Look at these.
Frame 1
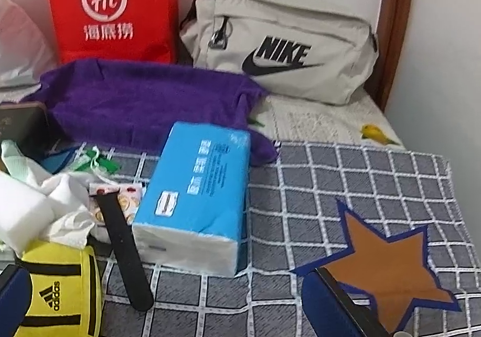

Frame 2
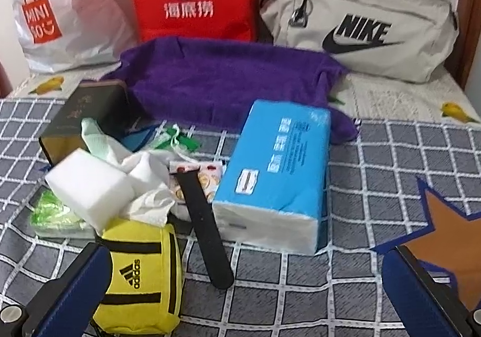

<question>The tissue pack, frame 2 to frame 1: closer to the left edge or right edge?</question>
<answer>Left edge</answer>
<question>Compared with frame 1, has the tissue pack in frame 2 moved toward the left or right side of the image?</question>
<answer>Right</answer>
